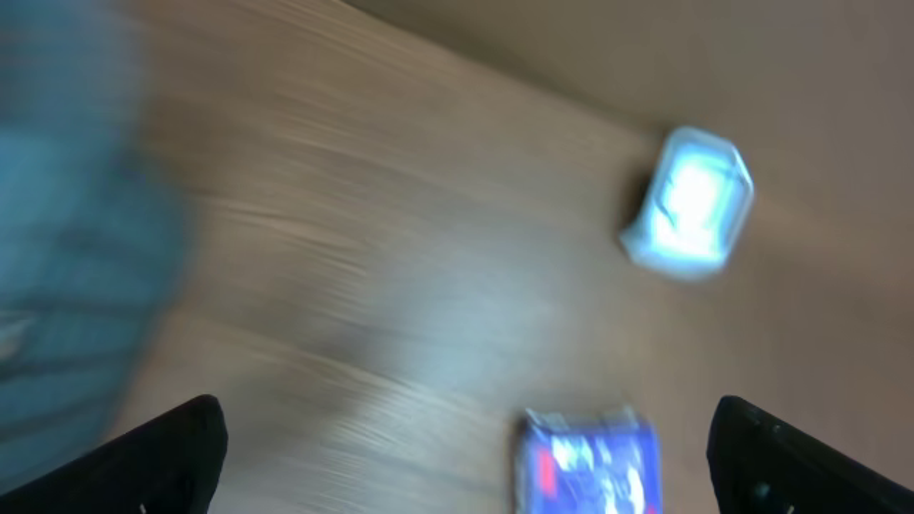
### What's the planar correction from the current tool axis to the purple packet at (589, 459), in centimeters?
12.3 cm right, 28.9 cm down

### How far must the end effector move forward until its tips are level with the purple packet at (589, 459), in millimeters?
roughly 237 mm

